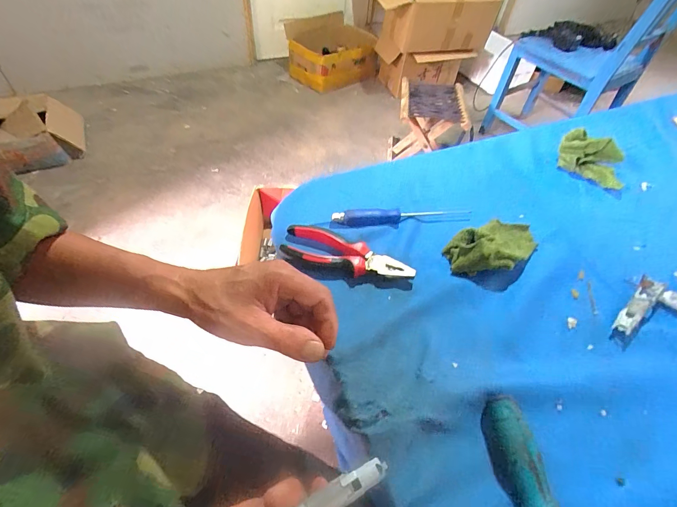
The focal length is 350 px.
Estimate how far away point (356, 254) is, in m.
0.410
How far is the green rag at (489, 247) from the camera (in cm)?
43.7
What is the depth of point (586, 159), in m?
0.537
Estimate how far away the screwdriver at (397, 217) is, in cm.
47.3
